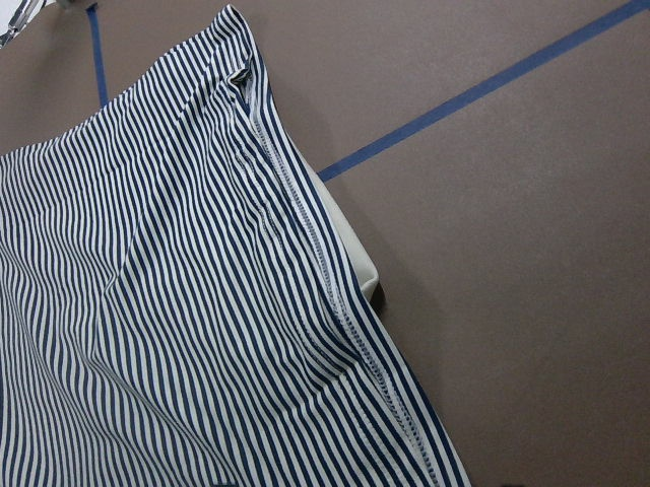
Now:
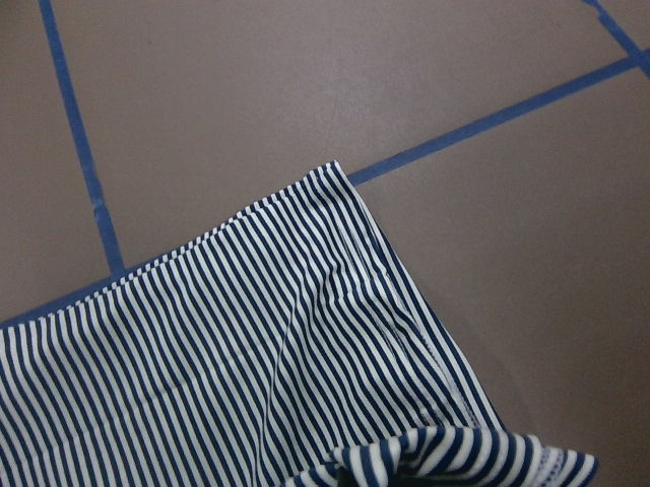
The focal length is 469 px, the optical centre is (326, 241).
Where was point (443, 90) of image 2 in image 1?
[410, 72]
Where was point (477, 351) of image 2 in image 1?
[416, 344]
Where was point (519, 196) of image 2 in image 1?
[478, 176]
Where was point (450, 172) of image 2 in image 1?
[408, 158]
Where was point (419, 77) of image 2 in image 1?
[388, 62]
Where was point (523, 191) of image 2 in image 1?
[484, 170]
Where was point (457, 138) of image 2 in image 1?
[419, 121]
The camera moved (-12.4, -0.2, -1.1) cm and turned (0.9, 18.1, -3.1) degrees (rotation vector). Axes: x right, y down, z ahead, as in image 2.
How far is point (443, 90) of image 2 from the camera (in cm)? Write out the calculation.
Match in image 1: (410, 72)
Lens distortion: small
With the camera's turn undone = (410, 72) rotated by (-0.9, -18.1, 3.1) degrees = (269, 83)
Parallax in x = 269 - 443 = -174 px
Pixels from centre = 269 - 326 = -57 px
Depth = (focal length * move right - pixels from centre * move ahead) / parallax = (469 * (-12.4) - (-57) * (-1.1)) / (-174) = (-5815.6 - 62.7) / (-174) = -5878.3 / (-174) = 33.8 cm
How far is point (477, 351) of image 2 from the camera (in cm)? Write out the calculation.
Match in image 1: (416, 344)
Lens distortion: small
With the camera's turn undone = (416, 344) rotated by (-0.9, -18.1, 3.1) degrees = (261, 352)
Parallax in x = 261 - 477 = -216 px
Pixels from centre = 261 - 326 = -65 px
Depth = (focal length * move right - pixels from centre * move ahead) / parallax = (469 * (-12.4) - (-65) * (-1.1)) / (-216) = (-5815.6 - 71.5) / (-216) = -5887.1 / (-216) = 27.3 cm
